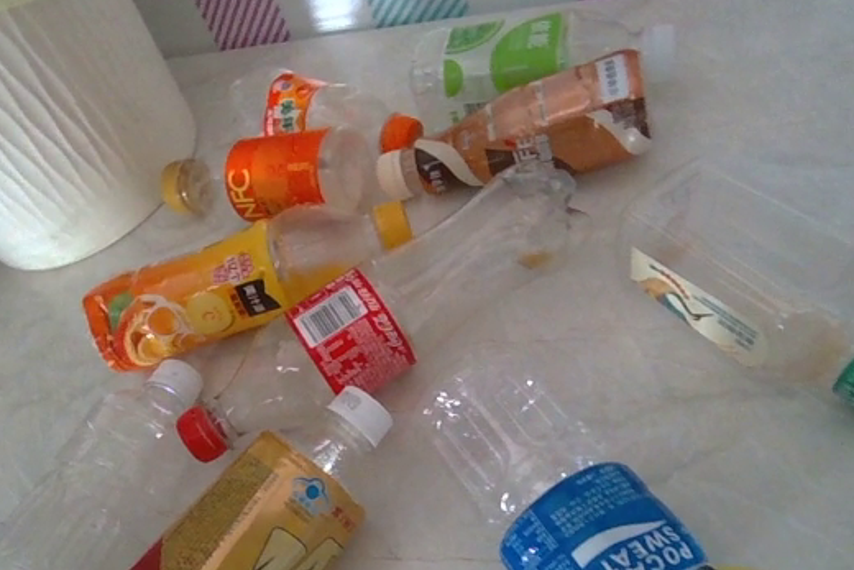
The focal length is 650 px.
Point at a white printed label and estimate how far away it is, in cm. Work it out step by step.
Location: (736, 334)
Opposite edges: (631, 259), (764, 355)
Size in the image = √((764 - 631)² + (355 - 259)²) = 164 px
Real size ≈ 7.4 cm
Distance = focal length · real size / size in the image = 650 · 7.4 / 164 = 29.3 cm
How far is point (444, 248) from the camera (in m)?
0.332
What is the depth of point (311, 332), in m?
0.321
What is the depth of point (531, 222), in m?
0.332
